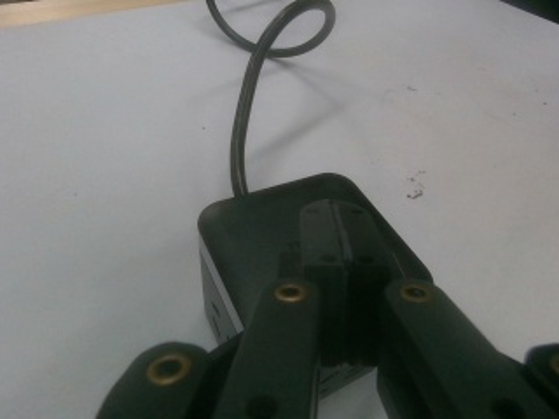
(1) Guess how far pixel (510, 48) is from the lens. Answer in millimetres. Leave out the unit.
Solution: 397
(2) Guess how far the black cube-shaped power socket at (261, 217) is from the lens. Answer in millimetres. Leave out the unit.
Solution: 122
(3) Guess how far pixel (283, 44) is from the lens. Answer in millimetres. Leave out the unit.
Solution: 338
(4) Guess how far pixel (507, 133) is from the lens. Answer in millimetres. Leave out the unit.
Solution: 283
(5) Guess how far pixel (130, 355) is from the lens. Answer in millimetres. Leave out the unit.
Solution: 148
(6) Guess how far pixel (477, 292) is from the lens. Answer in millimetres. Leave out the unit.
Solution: 183
